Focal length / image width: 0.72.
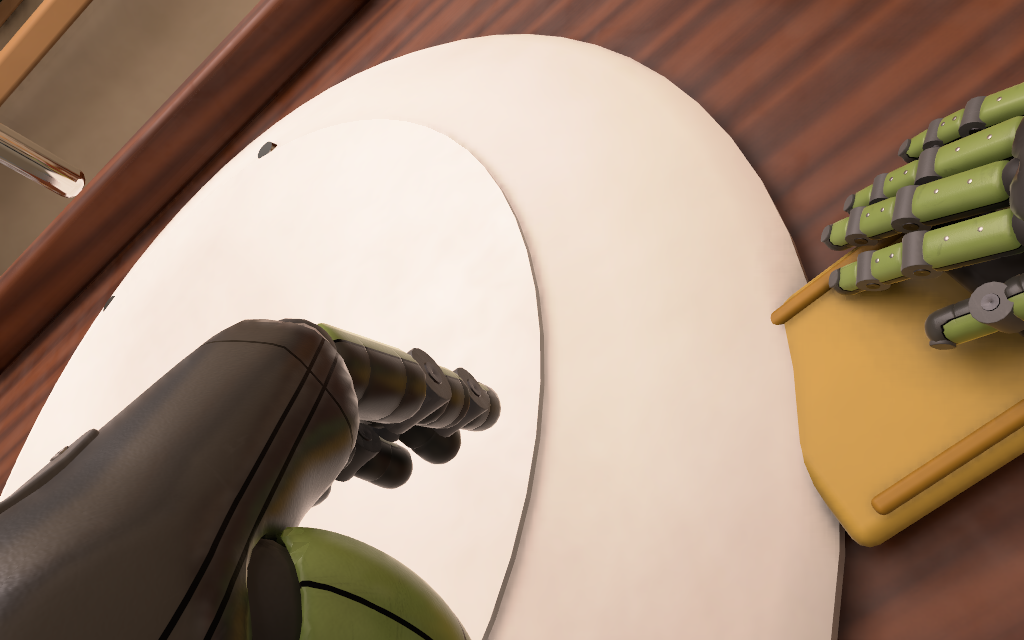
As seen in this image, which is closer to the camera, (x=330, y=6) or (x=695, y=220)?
(x=695, y=220)

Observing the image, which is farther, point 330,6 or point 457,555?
point 330,6

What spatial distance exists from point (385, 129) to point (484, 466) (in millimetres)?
317

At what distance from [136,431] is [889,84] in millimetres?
444

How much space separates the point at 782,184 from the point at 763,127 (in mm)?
48

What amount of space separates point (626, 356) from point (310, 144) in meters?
0.395

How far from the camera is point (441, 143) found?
532mm

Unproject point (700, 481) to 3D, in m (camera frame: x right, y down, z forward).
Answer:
(0.087, 0.075, 0.341)

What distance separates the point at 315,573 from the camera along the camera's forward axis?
0.093 m

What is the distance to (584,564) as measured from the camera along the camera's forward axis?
0.342m

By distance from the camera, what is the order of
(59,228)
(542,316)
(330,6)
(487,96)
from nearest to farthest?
(542,316) → (487,96) → (330,6) → (59,228)

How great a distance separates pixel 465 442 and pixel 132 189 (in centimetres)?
72.3

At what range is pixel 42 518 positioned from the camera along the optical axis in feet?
0.261

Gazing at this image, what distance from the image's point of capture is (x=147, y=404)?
0.350 feet

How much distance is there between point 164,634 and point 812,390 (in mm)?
322

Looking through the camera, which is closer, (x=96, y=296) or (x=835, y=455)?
(x=835, y=455)

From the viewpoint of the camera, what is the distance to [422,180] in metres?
0.526

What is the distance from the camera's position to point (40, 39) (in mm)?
1755

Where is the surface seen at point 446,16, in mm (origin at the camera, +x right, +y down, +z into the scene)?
(-67, -308, 752)

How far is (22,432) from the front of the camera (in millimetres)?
908

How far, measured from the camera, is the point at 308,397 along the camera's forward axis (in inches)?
4.70

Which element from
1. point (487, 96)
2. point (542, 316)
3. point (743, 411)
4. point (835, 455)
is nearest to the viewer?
point (835, 455)

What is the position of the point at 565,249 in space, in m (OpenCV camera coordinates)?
(0.031, -0.041, 0.431)
